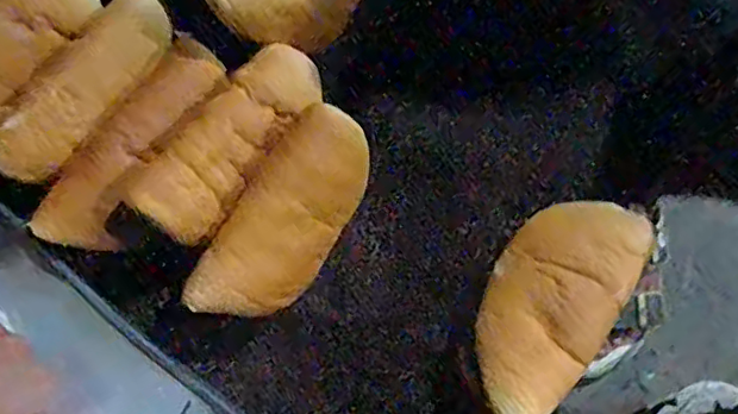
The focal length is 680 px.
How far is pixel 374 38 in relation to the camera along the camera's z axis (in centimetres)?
45.8

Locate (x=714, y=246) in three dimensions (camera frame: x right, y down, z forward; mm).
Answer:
(374, 43, 733)

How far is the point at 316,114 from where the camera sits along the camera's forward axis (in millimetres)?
416

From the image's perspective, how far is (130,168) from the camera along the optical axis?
1.338ft

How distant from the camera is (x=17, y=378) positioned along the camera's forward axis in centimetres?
36.3

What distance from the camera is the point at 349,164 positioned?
421 millimetres

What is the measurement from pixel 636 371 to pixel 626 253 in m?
0.348

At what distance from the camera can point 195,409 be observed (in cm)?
42.6

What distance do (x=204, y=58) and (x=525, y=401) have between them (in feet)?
0.923

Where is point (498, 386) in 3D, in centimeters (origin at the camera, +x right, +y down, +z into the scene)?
(7.1, 9.9, 37.3)

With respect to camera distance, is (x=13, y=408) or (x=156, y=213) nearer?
(x=13, y=408)

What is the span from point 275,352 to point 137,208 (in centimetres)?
12.7

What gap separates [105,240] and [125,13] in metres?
0.145

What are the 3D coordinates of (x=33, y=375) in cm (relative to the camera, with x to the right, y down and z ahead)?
(-18.3, 9.2, 37.0)

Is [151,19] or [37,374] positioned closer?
[37,374]

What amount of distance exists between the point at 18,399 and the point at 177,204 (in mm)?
135

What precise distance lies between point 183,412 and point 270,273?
10.7 centimetres

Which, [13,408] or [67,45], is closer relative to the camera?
[13,408]

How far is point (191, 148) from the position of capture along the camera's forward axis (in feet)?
1.341

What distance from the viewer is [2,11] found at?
0.422 m

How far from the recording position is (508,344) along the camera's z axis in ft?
1.243
